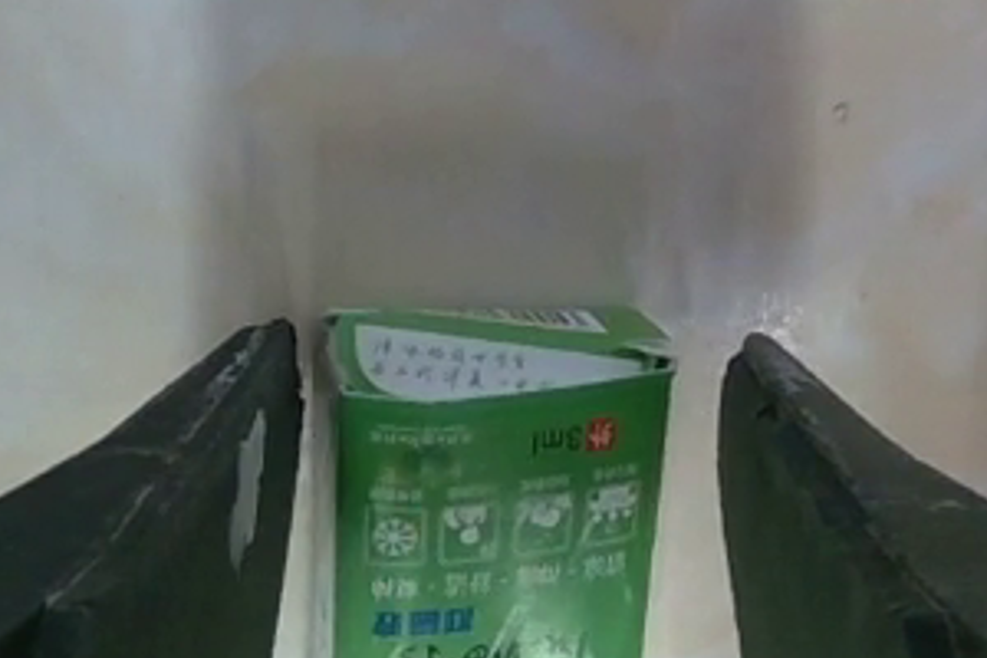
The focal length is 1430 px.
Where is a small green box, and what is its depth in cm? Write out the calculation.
Pixel: (495, 567)
Endpoints: (330, 575), (649, 575)
Size in the image = 649 − 330 = 319 px
Physical size ≈ 3.4 cm
Depth = focal length × physical size / size in the image = 1430 × 3.4 / 319 = 15.2 cm
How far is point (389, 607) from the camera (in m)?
0.144
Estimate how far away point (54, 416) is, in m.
0.150
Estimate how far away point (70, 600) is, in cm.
7.9
